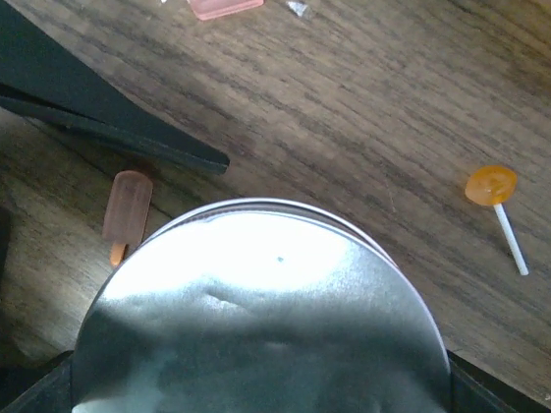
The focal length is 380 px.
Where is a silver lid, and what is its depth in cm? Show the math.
Pixel: (260, 339)
Edges: (80, 335), (439, 335)
Apparent span = 439 - 80 = 359 px
Real span ≈ 7.5 cm
Depth = focal length * real span / apparent span = 380 * 7.5 / 359 = 7.9 cm
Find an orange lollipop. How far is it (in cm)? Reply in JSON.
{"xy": [491, 186], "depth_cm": 13.4}
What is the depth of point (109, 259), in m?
0.15
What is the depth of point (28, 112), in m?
0.10
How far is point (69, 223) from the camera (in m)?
0.15
